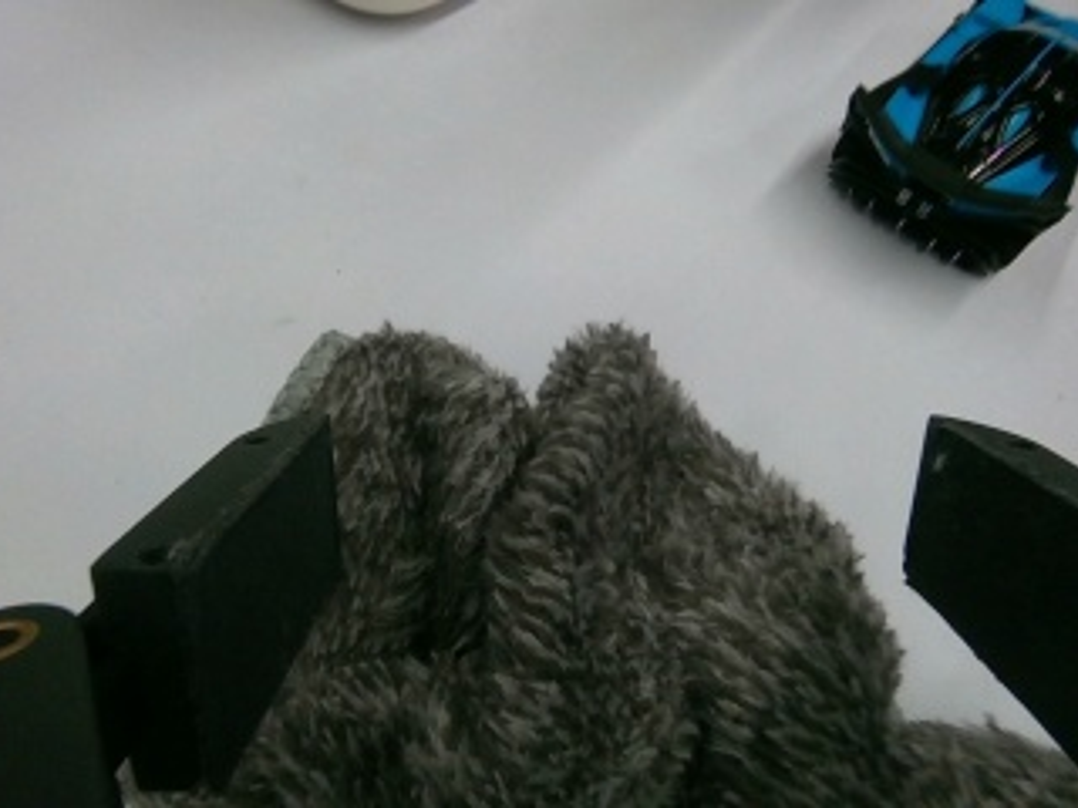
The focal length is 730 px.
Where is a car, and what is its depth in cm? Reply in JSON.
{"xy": [968, 143], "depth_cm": 22.3}
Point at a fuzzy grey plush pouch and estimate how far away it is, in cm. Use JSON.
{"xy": [601, 637], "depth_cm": 10.5}
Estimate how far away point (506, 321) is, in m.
0.206
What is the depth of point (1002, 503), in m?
0.083
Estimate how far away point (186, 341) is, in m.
0.195
